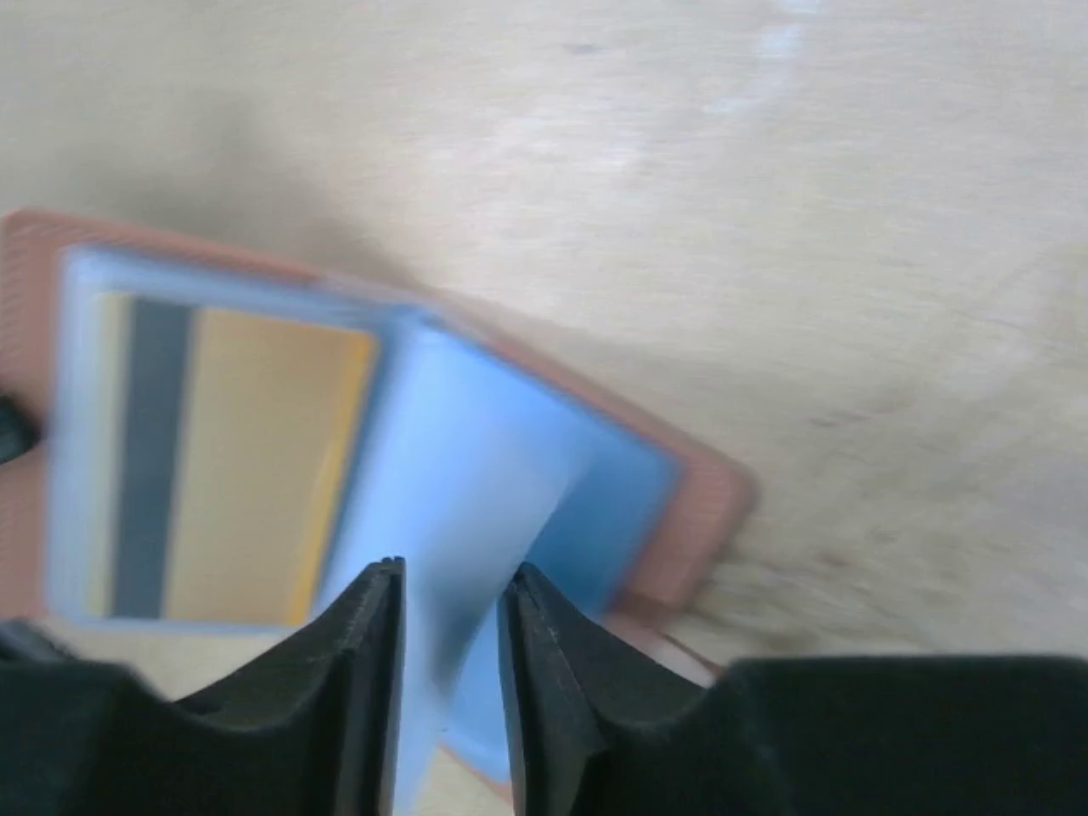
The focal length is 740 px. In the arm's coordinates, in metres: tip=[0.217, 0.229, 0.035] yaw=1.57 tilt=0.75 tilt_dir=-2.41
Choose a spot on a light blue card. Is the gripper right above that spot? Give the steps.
Light blue card: at (478, 459)
Where the gripper would land: (484, 527)
Offset right in the picture: about -0.003 m
Offset up in the picture: about 0.014 m
Picture right, in the arm's axes = (cos(yaw), sin(yaw)) = (cos(1.57), sin(1.57)) = (0.001, 1.000)
Picture up, in the arm's axes = (-sin(yaw), cos(yaw)) = (-1.000, 0.001)
Move = offset right * picture right + offset up * picture up = -0.003 * (0.001, 1.000) + 0.014 * (-1.000, 0.001) = (-0.014, -0.003) m
Goal = tip + move = (0.217, 0.229) + (-0.014, -0.003) = (0.203, 0.226) m
Length of the move = sqrt((-0.014)^2 + (-0.003)^2) = 0.014 m
Lined up (within 0.02 m)? 0.014 < 0.02, so yes
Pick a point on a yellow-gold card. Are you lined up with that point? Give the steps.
Yellow-gold card: at (249, 459)
Where the gripper would land: (484, 527)
Offset right in the picture: about -0.046 m
Offset up in the picture: about 0.014 m
Picture right, in the arm's axes = (cos(yaw), sin(yaw)) = (cos(1.57), sin(1.57)) = (0.001, 1.000)
Picture up, in the arm's axes = (-sin(yaw), cos(yaw)) = (-1.000, 0.001)
Move = offset right * picture right + offset up * picture up = -0.046 * (0.001, 1.000) + 0.014 * (-1.000, 0.001) = (-0.014, -0.046) m
Goal = tip + move = (0.217, 0.229) + (-0.014, -0.046) = (0.203, 0.183) m
Length of the move = sqrt((-0.014)^2 + (-0.046)^2) = 0.048 m
Lined up (within 0.02 m)? 0.048 >= 0.02, so no
